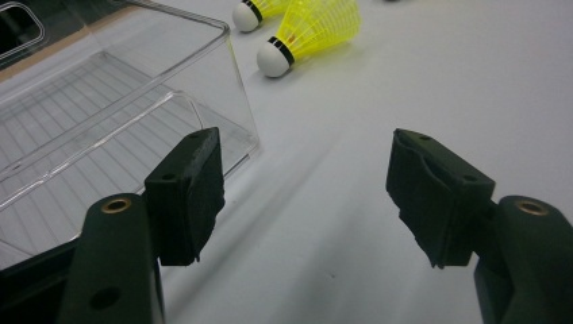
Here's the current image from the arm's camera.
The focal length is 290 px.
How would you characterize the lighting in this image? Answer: The lighting is somewhat dim, with soft shadows on the white surface.
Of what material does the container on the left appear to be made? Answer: Clear plastic
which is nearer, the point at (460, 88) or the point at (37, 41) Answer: point at (460, 88)
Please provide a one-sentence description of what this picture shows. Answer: The dark fingers of a gripper are held open above a white surface, with a clear container on the left and yellow shuttlecocks with white tips near the top.
